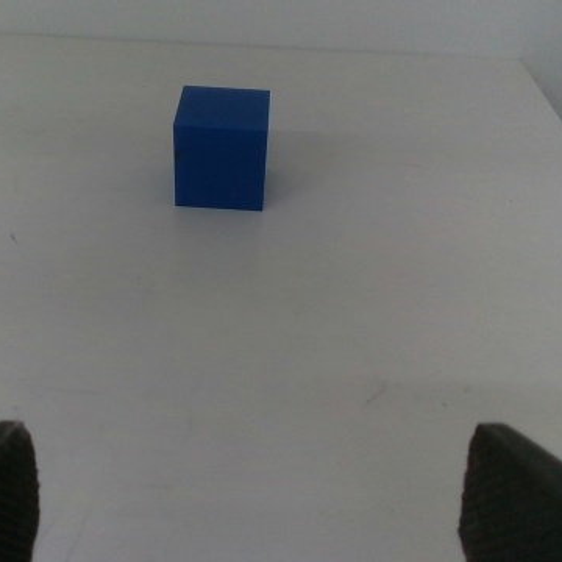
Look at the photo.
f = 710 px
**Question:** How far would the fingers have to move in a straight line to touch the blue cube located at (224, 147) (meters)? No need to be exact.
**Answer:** 0.29

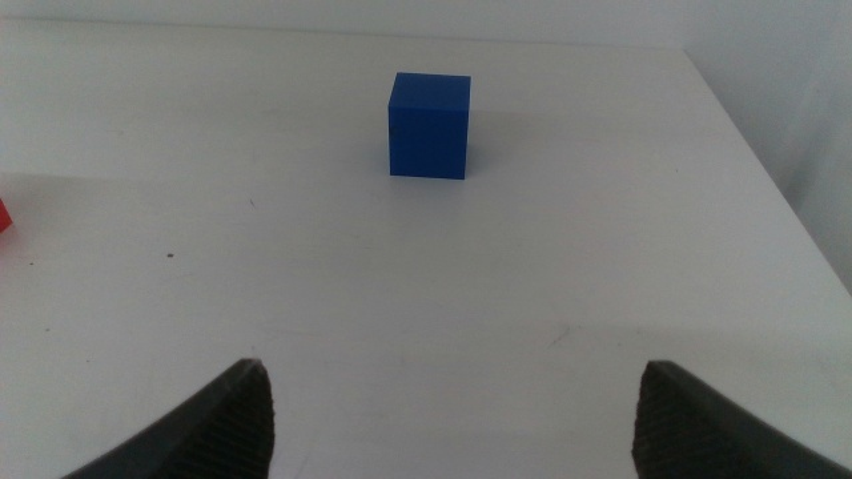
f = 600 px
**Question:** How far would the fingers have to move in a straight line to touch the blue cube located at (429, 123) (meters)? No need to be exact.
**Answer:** 0.29

